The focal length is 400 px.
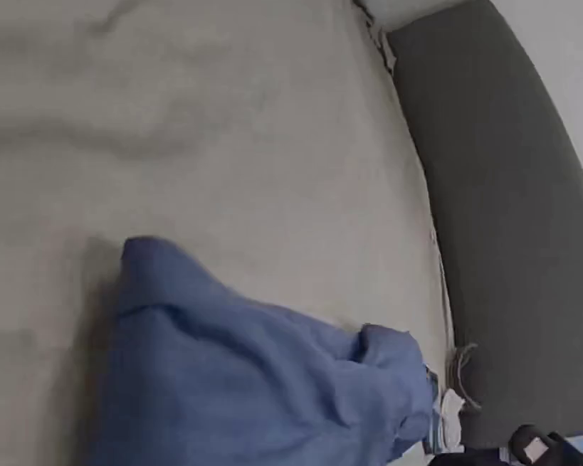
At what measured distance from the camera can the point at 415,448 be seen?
590 mm

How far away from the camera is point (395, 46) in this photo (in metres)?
1.490

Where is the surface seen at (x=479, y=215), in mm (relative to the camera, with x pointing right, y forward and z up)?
(556, 1131, 57)

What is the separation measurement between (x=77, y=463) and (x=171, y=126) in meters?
0.199

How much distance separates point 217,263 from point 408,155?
992 millimetres

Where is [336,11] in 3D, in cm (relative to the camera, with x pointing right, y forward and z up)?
(13.2, 91.4, 54.3)

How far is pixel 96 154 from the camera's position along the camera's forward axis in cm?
18.3

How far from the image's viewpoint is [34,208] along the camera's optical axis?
0.144 m

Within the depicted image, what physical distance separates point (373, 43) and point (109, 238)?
1418 millimetres

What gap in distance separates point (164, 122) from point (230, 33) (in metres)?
0.178

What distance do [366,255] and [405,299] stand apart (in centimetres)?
19.5

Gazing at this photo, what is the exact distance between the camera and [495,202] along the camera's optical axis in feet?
3.663

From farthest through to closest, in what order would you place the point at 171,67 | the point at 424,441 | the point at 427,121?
the point at 427,121 → the point at 424,441 → the point at 171,67

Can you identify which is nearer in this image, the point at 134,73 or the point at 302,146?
the point at 134,73

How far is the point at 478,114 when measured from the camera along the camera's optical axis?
1.229m

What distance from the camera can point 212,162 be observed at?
0.892 ft

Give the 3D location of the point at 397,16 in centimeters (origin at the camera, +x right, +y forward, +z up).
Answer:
(46.7, 149.7, 87.1)

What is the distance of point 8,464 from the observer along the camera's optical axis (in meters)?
0.103

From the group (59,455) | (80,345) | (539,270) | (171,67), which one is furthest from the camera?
(539,270)

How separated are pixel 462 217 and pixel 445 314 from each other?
0.301 m

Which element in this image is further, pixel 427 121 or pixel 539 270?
pixel 427 121

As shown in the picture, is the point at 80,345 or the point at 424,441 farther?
the point at 424,441

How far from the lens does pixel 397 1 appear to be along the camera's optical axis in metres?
1.428
